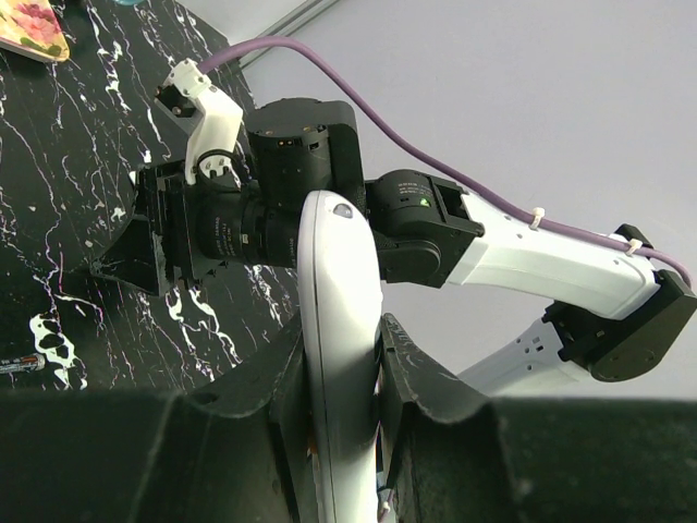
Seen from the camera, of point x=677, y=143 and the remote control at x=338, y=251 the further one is point x=677, y=143.
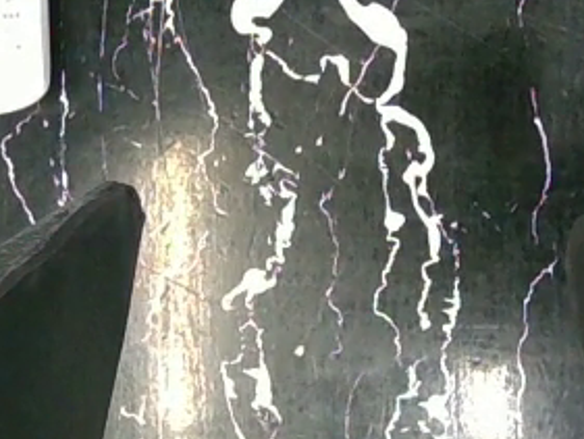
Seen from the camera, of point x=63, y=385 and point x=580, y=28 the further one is point x=580, y=28.
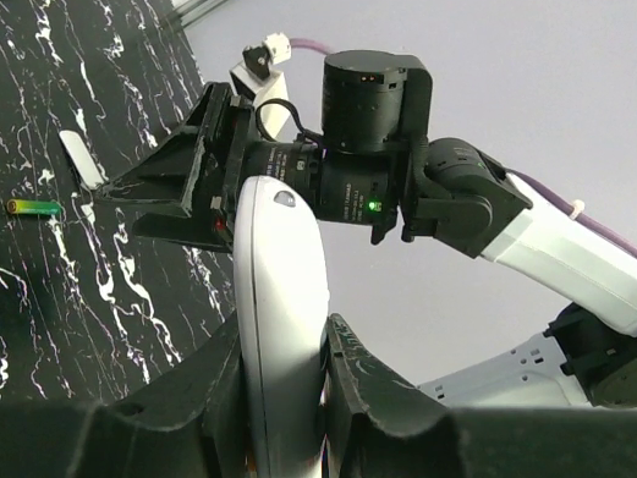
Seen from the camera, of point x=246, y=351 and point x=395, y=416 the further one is point x=246, y=351.
